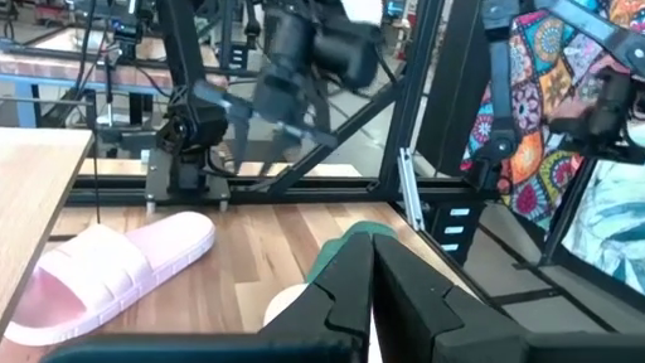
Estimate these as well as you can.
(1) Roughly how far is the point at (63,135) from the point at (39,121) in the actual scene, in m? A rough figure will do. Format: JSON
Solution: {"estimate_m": 1.36}
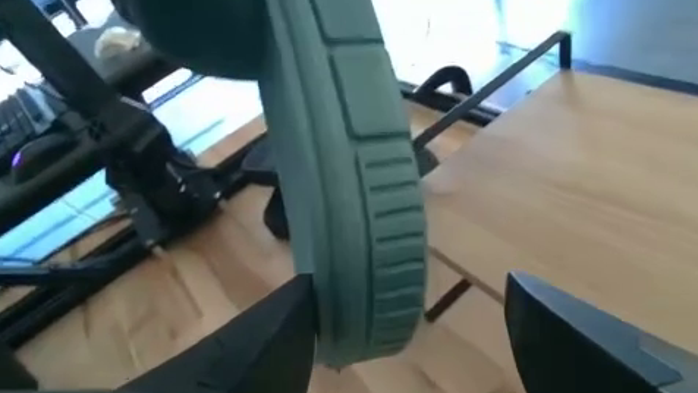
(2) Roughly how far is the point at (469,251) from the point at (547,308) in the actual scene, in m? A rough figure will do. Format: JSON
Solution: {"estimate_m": 0.21}
